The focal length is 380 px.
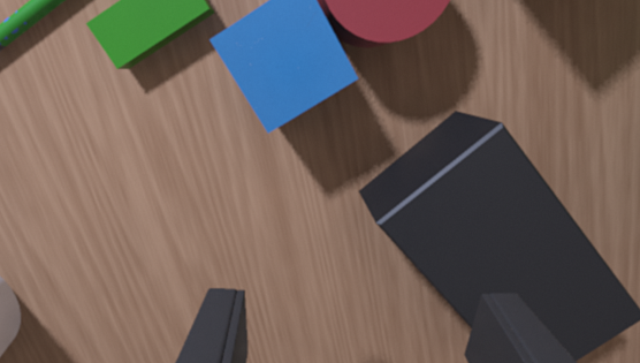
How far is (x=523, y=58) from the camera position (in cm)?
17.6

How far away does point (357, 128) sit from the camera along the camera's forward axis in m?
0.180

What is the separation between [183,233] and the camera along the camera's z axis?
18.8cm

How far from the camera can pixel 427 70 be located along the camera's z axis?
17.5 centimetres

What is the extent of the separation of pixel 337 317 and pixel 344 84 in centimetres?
13.2

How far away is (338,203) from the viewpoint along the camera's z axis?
190 millimetres

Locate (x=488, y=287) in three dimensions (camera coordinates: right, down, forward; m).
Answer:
(0.068, 0.043, 0.159)

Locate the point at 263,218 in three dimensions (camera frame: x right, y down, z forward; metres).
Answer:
(-0.029, 0.019, 0.189)

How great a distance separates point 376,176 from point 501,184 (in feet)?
0.183

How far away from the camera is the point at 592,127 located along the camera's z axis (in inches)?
7.40

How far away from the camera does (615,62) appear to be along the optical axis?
7.09 inches

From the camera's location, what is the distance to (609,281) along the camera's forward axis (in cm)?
16.2
